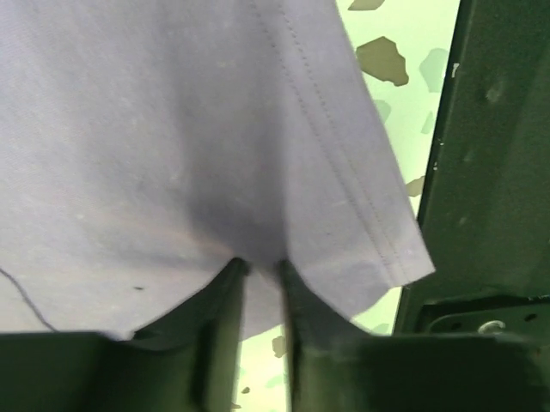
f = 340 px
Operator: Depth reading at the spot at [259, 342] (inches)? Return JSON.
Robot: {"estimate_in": 7}
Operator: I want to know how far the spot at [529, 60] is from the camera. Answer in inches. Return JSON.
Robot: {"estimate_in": 4}
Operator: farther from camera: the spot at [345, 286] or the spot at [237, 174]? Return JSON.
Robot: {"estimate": "spot at [345, 286]"}
